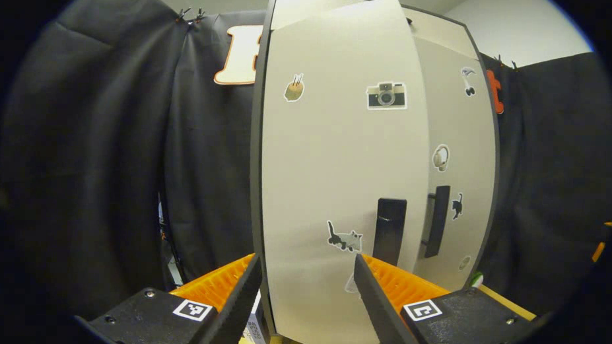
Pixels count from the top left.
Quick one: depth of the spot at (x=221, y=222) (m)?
Around 0.730 m.

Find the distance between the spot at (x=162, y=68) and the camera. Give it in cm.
I'd say 54.3 cm.

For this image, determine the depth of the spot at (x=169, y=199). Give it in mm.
Close to 658 mm.

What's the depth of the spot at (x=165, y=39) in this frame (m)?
About 0.506 m.

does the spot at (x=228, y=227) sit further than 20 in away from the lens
yes

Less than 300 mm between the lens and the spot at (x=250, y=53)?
no

